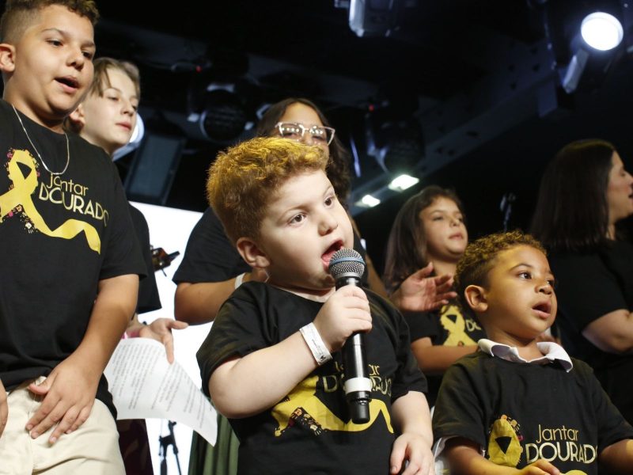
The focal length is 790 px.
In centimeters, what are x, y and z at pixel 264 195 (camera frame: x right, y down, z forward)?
(-10, -8, 160)

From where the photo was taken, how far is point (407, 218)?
3.17m

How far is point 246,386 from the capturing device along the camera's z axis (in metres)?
1.41

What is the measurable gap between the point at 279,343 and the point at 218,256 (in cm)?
93

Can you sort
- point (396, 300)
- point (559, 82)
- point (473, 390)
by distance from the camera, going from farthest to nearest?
point (559, 82) > point (396, 300) > point (473, 390)

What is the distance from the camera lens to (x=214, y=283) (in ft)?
7.30

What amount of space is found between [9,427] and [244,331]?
19.8 inches

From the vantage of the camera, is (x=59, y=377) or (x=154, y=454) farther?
(x=154, y=454)

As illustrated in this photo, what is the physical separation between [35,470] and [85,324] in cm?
34

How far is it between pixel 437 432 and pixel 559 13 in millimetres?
2704

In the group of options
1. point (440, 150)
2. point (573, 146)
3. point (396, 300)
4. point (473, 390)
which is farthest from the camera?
point (440, 150)

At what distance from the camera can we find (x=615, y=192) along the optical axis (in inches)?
112

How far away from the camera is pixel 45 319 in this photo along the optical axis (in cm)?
165

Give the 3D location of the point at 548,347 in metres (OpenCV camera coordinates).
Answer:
(0.60, 0.28, 2.04)

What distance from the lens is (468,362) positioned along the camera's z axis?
2004mm

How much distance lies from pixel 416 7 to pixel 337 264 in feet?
11.1

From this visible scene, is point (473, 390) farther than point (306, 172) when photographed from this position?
Yes

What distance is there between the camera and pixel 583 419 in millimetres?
1909

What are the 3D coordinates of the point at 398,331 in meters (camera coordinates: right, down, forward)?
(0.18, 0.20, 1.71)

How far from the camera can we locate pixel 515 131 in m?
5.04

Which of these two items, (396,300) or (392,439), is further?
(396,300)

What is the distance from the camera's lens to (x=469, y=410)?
1.88m

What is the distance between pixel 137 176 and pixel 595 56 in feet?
9.31
